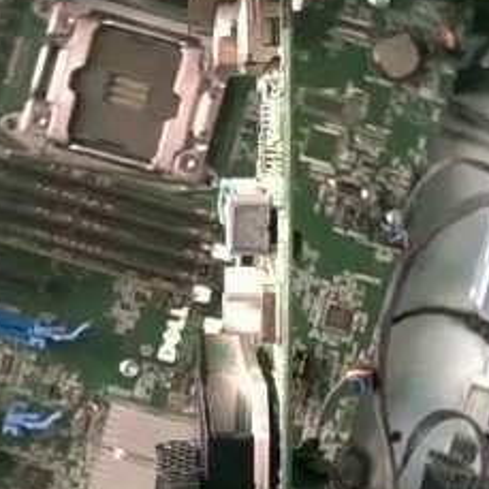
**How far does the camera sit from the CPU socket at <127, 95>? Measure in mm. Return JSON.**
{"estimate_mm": 382}

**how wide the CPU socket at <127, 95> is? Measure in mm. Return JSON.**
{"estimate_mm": 84}

